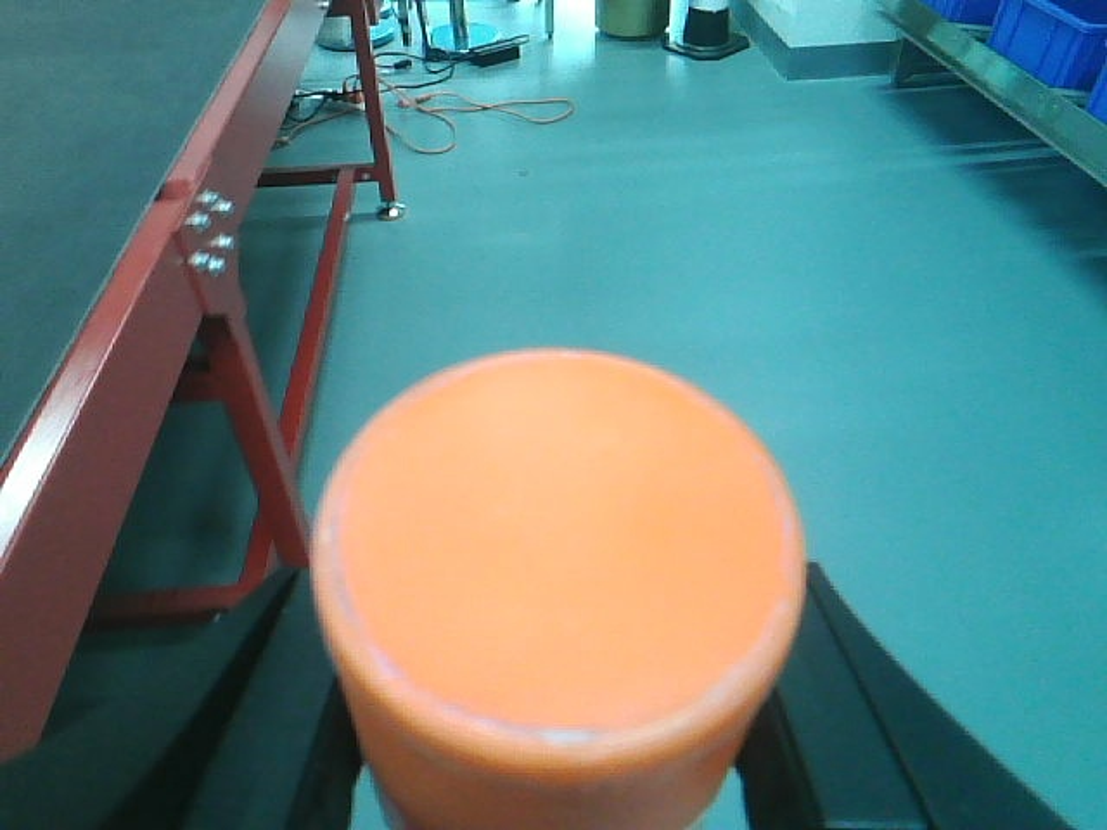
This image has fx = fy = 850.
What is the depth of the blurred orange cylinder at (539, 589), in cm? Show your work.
Actual span ~ 4.8 cm
Opposite edges: (313, 589), (803, 589)
Apparent span = 803 - 313 = 490 px
Distance = focal length * actual span / apparent span = 850 * 4.8 / 490 = 8.3 cm
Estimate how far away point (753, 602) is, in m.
0.082
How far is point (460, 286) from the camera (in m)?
2.013
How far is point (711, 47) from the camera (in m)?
2.987
